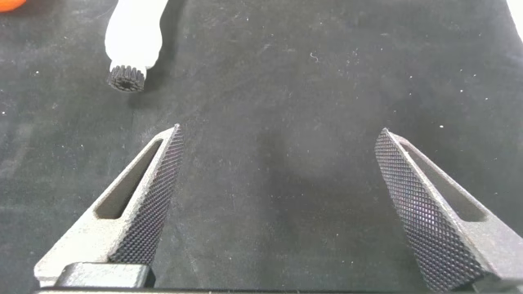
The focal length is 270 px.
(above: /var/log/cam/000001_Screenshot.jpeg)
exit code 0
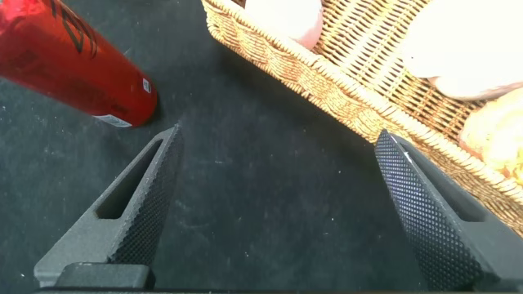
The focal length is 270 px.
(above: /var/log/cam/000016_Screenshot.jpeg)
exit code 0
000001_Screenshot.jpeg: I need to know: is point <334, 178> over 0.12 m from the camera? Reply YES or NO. YES
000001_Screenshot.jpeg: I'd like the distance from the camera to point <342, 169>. 0.249 m
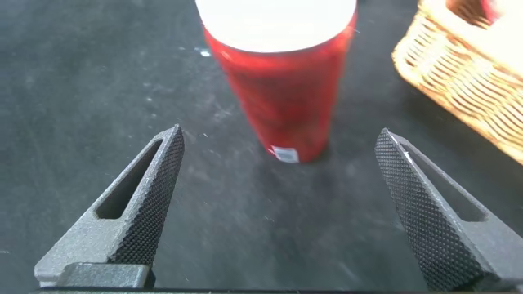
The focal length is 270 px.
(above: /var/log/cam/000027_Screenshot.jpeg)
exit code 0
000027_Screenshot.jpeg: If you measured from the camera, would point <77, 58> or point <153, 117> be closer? point <153, 117>
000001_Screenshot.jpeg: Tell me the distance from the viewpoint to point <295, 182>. 0.249 m
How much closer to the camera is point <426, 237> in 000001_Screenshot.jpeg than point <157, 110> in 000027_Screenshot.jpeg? 0.170 m
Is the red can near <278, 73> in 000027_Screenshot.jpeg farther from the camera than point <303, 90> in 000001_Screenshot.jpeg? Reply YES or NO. NO
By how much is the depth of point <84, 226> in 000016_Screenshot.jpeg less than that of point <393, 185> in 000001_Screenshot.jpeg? 0.039 m
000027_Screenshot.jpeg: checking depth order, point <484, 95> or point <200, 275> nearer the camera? point <484, 95>
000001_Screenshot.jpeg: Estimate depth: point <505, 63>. 0.259 m
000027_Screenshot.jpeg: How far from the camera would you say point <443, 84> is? 0.195 m
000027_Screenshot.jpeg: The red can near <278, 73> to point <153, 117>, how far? 0.199 m
